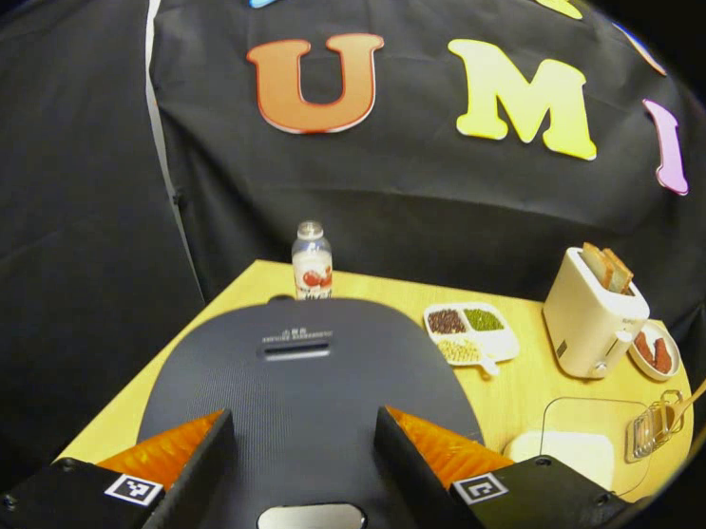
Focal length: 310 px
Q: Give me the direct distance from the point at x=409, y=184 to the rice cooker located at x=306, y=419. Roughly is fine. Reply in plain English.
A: ~21 inches
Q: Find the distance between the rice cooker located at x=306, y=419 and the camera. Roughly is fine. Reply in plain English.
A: 6 inches from the camera.
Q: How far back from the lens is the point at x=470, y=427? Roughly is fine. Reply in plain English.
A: Somewhere near 6 inches.
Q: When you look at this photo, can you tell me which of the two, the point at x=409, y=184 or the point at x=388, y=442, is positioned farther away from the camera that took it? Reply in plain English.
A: My answer is the point at x=409, y=184.
